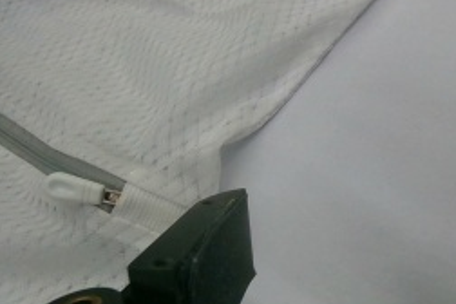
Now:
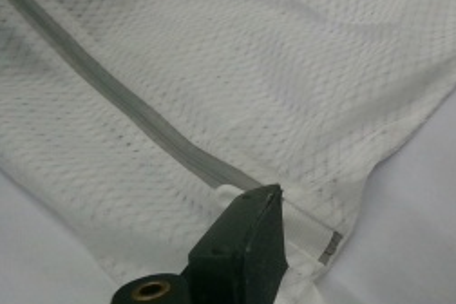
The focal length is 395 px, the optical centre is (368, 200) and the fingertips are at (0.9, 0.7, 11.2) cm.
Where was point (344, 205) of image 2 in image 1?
[198, 182]
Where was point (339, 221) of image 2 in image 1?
[193, 198]
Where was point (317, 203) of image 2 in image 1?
[163, 182]
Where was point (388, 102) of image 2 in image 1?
[245, 79]
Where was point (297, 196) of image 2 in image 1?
[140, 177]
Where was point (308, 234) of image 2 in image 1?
[158, 214]
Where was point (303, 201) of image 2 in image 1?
[146, 182]
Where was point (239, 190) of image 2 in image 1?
[88, 182]
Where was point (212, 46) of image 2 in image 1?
[76, 49]
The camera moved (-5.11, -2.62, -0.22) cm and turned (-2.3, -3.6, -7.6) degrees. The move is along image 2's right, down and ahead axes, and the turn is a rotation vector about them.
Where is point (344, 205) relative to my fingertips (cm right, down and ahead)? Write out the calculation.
Match in image 1: (198, 182)
Lens distortion: small
Corrected for the turn = (198, 182) rotated by (2.3, 3.6, 7.6) degrees = (231, 146)
Parallax in x = 231 - 344 = -113 px
Pixels from centre = 231 - 368 = -137 px
Depth = (focal length * move right - pixels from centre * move ahead) / parallax = (395 * (-5.11) - (-137) * (-0.22)) / (-113) = (-2018.45 - 30.14) / (-113) = -2048.59 / (-113) = 18.1 cm
Right of the camera = (x - centre x) * depth / focal length = (344 - 368) * 18.1 / 395 = -1.1 cm
Down from the camera = (y - centre y) * depth / focal length = (205 - 200) * 18.1 / 395 = 0.2 cm
Offset = (right, down, depth) - fingertips = (-1.1, 0.2, 18.1) - (0.9, 0.7, 11.2) = (-2.0, -0.5, 6.9) cm
Between the fingers? no
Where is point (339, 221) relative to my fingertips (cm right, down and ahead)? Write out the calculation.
Match in image 1: (193, 198)
Lens distortion: small
Corrected for the turn = (193, 198) rotated by (2.3, 3.6, 7.6) degrees = (224, 161)
Parallax in x = 224 - 339 = -115 px
Pixels from centre = 224 - 368 = -144 px
Depth = (focal length * move right - pixels from centre * move ahead) / parallax = (395 * (-5.11) - (-144) * (-0.22)) / (-115) = (-2018.45 - 31.68) / (-115) = -2050.13 / (-115) = 17.8 cm
Right of the camera = (x - centre x) * depth / focal length = (339 - 368) * 17.8 / 395 = -1.3 cm
Down from the camera = (y - centre y) * depth / focal length = (221 - 200) * 17.8 / 395 = 0.9 cm
Offset = (right, down, depth) - fingertips = (-1.3, 0.9, 17.8) - (0.9, 0.7, 11.2) = (-2.2, 0.2, 6.6) cm
Between the fingers? no
